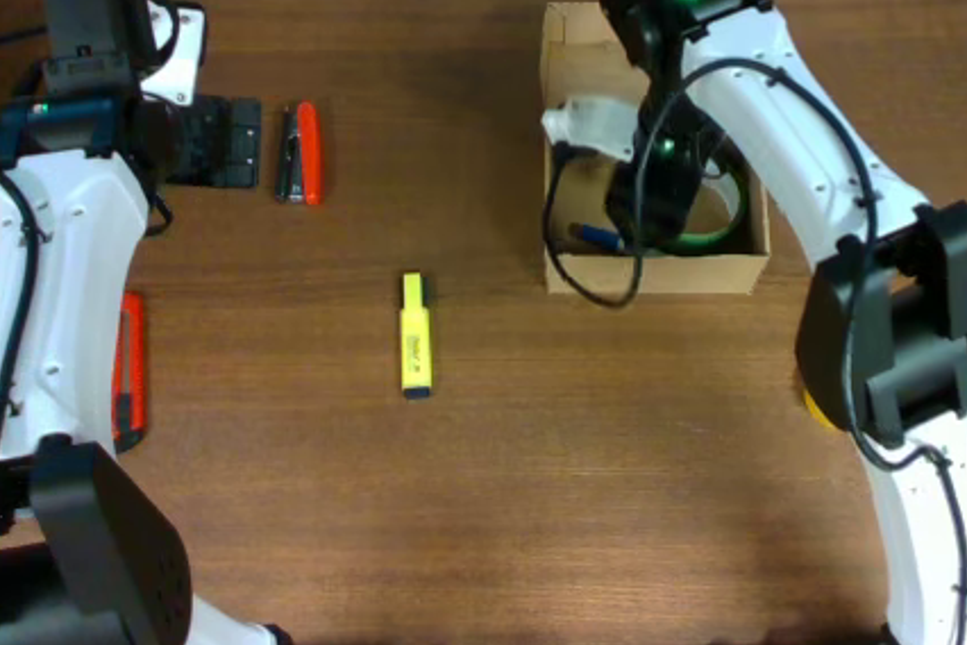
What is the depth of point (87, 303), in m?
0.491
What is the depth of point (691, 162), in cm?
78.3
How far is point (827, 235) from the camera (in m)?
0.562
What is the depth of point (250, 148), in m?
0.768
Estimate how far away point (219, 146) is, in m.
0.744
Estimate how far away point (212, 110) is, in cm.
74.0
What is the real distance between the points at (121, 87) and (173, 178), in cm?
18.1
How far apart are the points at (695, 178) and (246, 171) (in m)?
0.340
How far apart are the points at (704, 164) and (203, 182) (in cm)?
37.6
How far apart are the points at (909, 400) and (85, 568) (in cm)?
42.6
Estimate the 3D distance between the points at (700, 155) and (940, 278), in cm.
23.5
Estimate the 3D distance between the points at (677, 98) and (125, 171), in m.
0.362
